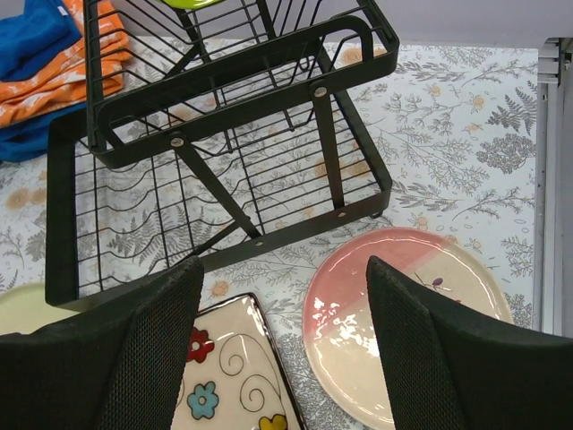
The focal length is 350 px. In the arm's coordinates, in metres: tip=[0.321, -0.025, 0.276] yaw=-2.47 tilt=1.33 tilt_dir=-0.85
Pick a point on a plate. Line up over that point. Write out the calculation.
Plate: pixel (341, 345)
Spot straight below the gripper: (329, 340)
Gap right in the picture ≈ 0.013 m
Gap up in the picture ≈ -0.005 m
Picture right, in the arm's axes = (cos(yaw), sin(yaw)) = (cos(-2.47), sin(-2.47)) = (-0.783, -0.622)
Picture up, in the arm's axes = (-sin(yaw), cos(yaw)) = (0.622, -0.783)
Move = gap right × picture right + gap up × picture up = 0.013 × (-0.783, -0.622) + (-0.005) × (0.622, -0.783) = (-0.013, -0.004) m
New position = tip + move = (0.321, -0.025) + (-0.013, -0.004) = (0.308, -0.029) m
Distance to move = √((-0.013)² + (-0.004)²) = 0.014 m
Already lined up (within 0.02 m)? 0.014 < 0.02, so yes
